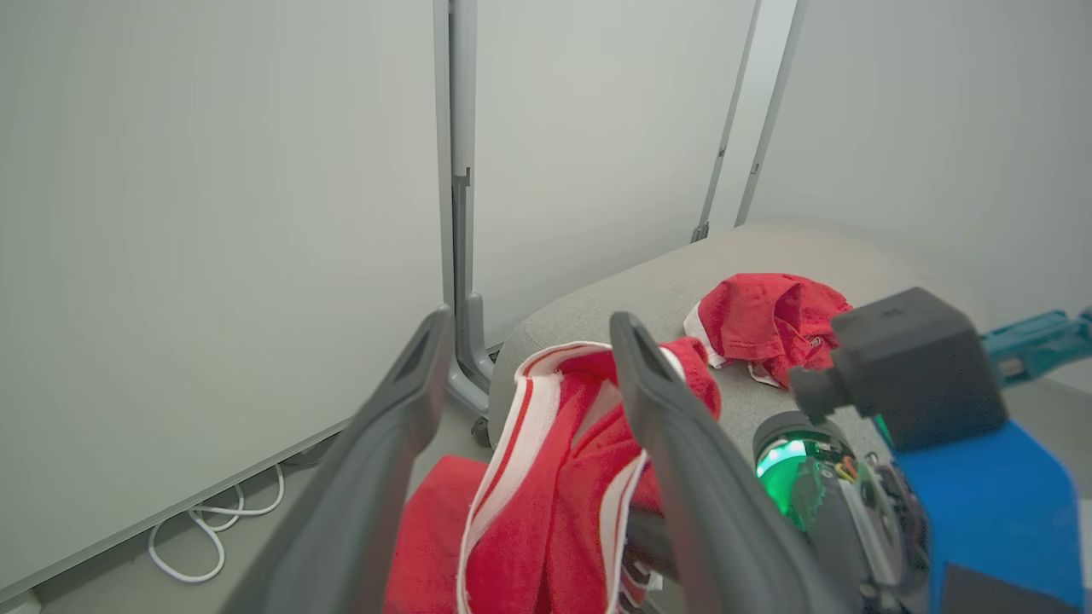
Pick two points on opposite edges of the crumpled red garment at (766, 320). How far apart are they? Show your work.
Actual size: about 11.6 cm
Endpoints: (750, 371), (782, 274)
Apparent size = sqrt((782 - 750)^2 + (371 - 274)^2) = 102 px
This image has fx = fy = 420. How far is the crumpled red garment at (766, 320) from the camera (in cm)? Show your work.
Depth = focal length * actual size / apparent size = 420 * 11.6 / 102 = 47.8 cm
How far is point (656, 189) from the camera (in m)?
1.272
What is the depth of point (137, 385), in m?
0.507
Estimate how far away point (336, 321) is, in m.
0.682
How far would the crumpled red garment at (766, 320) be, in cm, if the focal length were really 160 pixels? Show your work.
Depth = focal length * actual size / apparent size = 160 * 11.6 / 102 = 18.2 cm
